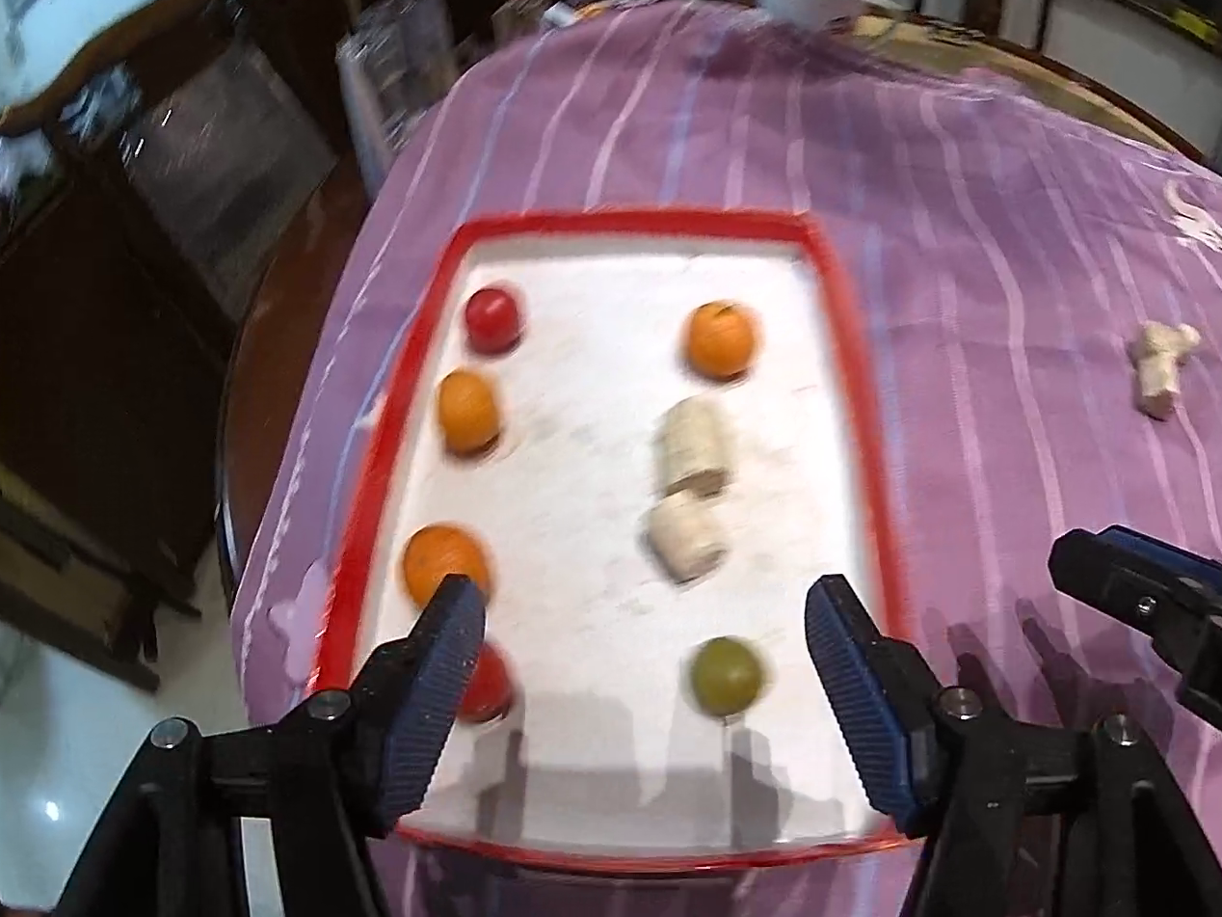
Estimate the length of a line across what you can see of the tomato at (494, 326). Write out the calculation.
True size ≈ 3.3 cm
Opposite edges: (487, 286), (499, 352)
Size in the image = √((499 − 487)² + (352 − 286)²) = 67 px
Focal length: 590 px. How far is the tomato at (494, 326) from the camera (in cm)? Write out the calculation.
Distance from the camera = focal length × true size ÷ size in the image = 590 × 3.3 ÷ 67 = 29.1 cm
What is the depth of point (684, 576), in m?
0.213
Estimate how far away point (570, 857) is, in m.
0.149
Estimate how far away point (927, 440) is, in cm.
24.9
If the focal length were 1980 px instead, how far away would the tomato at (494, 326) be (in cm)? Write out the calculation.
Distance from the camera = focal length × true size ÷ size in the image = 1980 × 3.3 ÷ 67 = 97.5 cm
